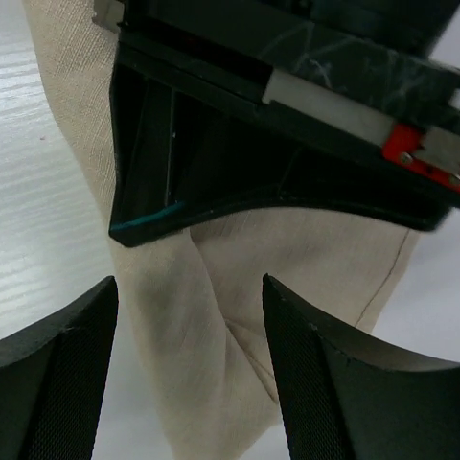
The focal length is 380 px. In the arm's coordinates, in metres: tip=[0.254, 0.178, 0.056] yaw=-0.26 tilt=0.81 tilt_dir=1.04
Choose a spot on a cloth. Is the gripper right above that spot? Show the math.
Cloth: at (189, 287)
Where the gripper would land: (175, 272)
Error right in the image ≈ 0.007 m
Error up in the image ≈ -0.008 m
Image right, in the arm's axes = (cos(yaw), sin(yaw)) = (cos(-0.26), sin(-0.26)) = (0.966, -0.257)
Image up, in the arm's axes = (-sin(yaw), cos(yaw)) = (0.257, 0.966)
Move = error right × image right + error up × image up = 0.007 × (0.966, -0.257) + (-0.008) × (0.257, 0.966) = (0.005, -0.010) m
Target = tip + move = (0.254, 0.178) + (0.005, -0.010) = (0.259, 0.168) m
Distance to move = √(0.005² + (-0.010)²) = 0.011 m
Lined up (within 0.02 m)? 0.011 < 0.02, so yes
